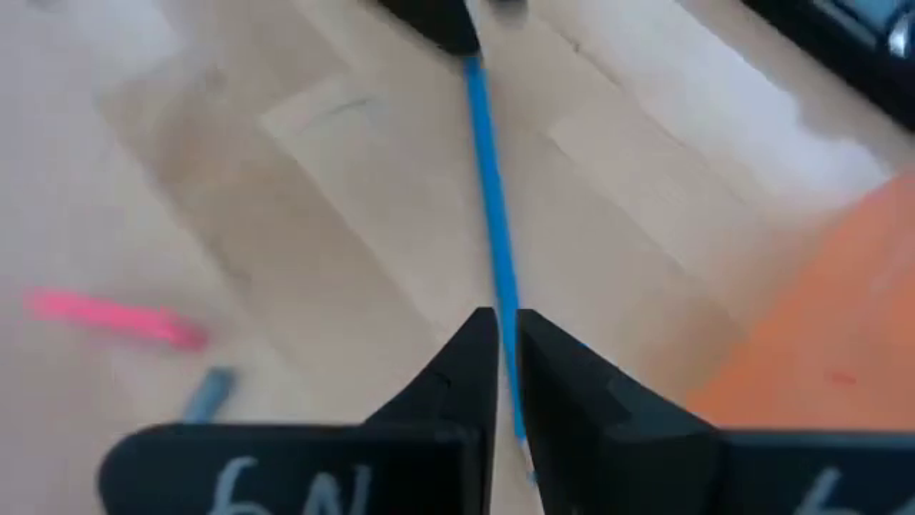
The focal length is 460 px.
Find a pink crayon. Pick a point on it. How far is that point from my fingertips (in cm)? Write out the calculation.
Where the fingertips would meet: at (500, 333), depth ≈ 10.9 cm
Pink crayon: at (55, 305), depth ≈ 16.4 cm
Forward = object depth − fingertip depth = 16.4 − 10.9 = 5.5 cm
Right of the fingertips ≈ -15.4 cm
Down from the fingertips ≈ 0.0 cm
Straight-line distance = √(forward² + right² + down²) = √(5.5² + (-15.4)² + 0.0²) = 16.4 cm
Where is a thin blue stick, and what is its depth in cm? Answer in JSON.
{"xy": [475, 72], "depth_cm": 21.7}
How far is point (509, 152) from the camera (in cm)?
20.6
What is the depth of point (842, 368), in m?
0.185
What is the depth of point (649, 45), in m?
0.236
